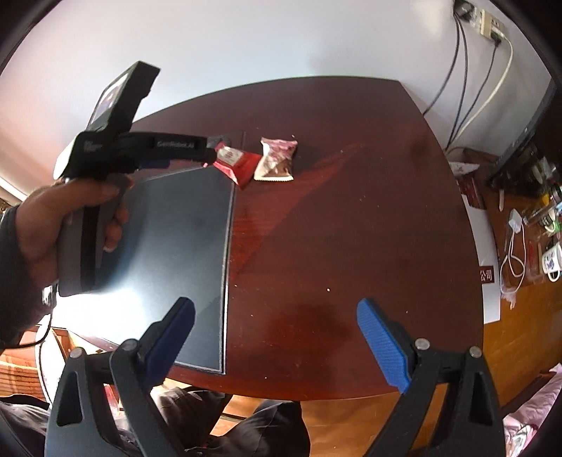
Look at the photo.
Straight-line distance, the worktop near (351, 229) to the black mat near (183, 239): 22.9 cm.
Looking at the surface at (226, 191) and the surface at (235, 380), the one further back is the surface at (226, 191).
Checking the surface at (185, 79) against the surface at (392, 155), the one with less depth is the surface at (392, 155).
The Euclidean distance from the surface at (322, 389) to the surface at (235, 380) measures 10.2 cm.
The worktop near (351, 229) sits 25.4 cm from the camera.
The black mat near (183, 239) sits 29.0 cm from the camera.
